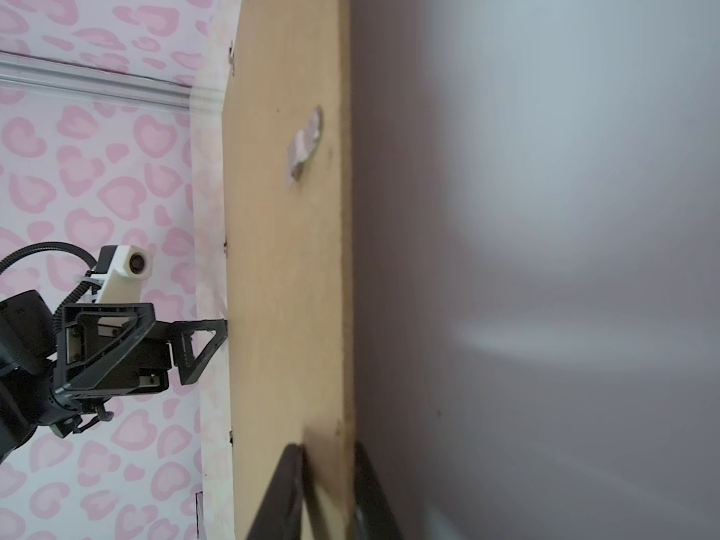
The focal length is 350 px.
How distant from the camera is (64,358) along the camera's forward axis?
0.801 ft

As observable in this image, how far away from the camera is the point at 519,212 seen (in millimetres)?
76

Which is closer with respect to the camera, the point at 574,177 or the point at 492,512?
the point at 574,177

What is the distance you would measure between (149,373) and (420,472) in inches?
12.85

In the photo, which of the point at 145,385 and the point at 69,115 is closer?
the point at 145,385

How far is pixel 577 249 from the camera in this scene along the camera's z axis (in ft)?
0.223

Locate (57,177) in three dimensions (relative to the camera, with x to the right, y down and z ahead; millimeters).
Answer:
(-506, -144, 521)

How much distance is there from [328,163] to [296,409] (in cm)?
6.5

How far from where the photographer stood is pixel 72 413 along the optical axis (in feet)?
1.038

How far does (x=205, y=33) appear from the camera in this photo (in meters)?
0.446

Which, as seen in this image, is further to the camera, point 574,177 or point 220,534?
point 220,534

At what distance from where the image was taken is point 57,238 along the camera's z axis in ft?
1.726

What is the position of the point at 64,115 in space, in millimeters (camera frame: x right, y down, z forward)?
(-493, -242, 519)

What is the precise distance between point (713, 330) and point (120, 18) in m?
0.587

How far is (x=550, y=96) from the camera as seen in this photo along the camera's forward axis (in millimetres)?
67

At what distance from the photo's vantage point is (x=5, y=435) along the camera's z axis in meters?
0.276

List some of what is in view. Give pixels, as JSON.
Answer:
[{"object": "plain brown backing board", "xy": [290, 224]}]

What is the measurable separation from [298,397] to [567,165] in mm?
81
